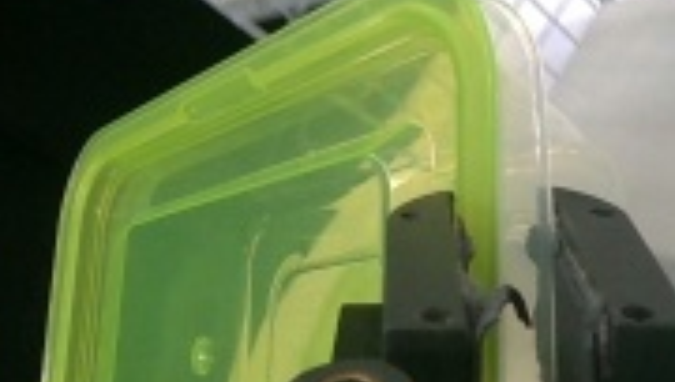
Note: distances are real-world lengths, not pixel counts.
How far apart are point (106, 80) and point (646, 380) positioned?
1241 millimetres

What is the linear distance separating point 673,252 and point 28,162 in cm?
105.6

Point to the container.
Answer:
[253, 271]

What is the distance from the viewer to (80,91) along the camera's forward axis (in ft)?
4.046

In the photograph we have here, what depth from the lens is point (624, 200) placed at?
14.58 inches

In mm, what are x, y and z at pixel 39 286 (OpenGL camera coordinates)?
(-430, -141, -1243)

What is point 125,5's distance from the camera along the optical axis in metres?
1.240

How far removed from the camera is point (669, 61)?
0.397m

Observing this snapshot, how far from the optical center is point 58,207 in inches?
48.78

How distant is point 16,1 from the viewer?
46.05 inches

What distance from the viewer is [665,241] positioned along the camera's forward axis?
1.104ft

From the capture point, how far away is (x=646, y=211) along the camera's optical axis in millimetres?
355

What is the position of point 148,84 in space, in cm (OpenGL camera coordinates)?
(-28.1, 16.1, -127.9)

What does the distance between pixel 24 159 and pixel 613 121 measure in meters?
0.990
